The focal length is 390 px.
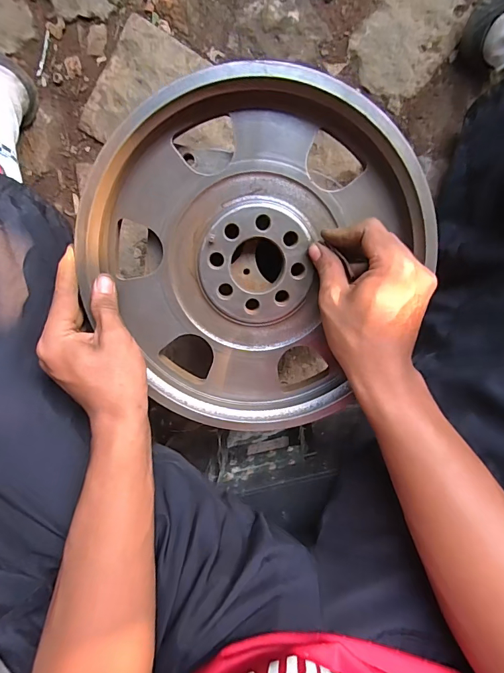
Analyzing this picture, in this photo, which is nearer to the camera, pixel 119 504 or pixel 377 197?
pixel 119 504

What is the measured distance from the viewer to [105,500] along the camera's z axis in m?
0.30

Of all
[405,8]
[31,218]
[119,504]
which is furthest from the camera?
[405,8]

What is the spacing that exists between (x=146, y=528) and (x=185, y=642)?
0.343ft

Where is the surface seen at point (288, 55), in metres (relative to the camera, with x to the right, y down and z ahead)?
(0.053, -0.412, 0.575)

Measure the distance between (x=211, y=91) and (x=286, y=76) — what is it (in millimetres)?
59

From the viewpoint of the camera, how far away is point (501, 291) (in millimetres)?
418

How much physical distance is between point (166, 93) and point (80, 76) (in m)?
0.39

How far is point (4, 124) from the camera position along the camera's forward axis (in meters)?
0.51

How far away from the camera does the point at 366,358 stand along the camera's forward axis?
0.984ft

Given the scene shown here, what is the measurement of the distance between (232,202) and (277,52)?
0.37 metres

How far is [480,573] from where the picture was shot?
25.9cm

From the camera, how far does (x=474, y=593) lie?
0.853 feet

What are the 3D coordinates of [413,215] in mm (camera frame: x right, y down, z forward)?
(140, -105, 341)

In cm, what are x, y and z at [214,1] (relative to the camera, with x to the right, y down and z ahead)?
(-5.4, -48.1, 56.4)

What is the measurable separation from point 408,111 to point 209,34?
31.4 cm

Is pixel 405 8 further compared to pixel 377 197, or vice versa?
pixel 405 8

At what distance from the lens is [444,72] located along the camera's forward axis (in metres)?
0.58

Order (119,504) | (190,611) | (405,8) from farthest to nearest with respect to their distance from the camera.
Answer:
(405,8), (190,611), (119,504)

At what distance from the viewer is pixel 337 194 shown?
354mm

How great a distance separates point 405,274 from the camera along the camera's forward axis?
0.29 metres

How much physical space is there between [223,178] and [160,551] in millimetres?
328

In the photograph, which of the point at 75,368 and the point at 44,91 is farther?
the point at 44,91
